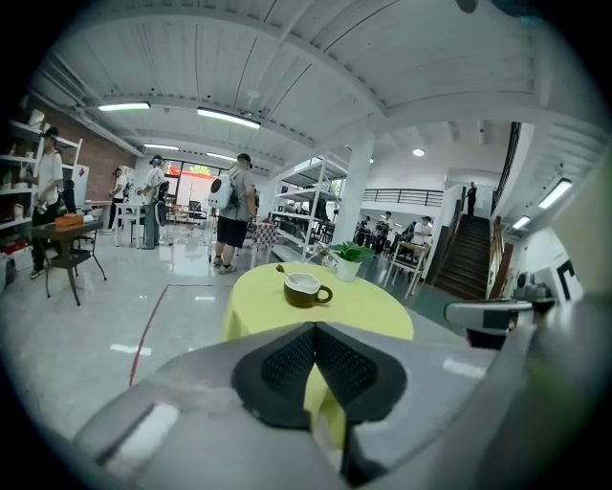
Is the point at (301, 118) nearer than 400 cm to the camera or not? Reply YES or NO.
YES
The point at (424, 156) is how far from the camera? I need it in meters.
4.035 m
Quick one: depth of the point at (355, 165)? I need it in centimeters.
186.7 cm
